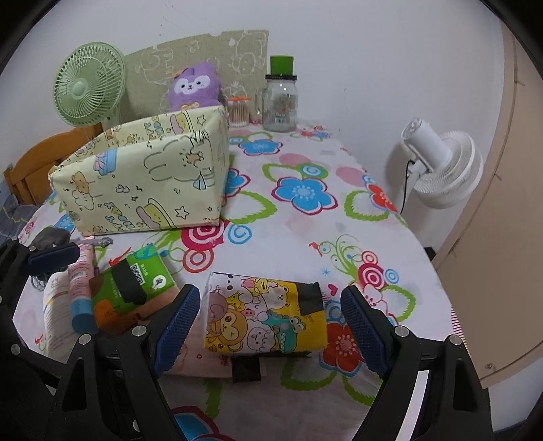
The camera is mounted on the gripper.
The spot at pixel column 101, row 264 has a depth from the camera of 6.6 in.
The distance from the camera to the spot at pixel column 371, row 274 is 6.6 in.
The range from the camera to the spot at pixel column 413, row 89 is 17.6 in.
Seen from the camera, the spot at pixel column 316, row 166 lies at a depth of 12.5 in.
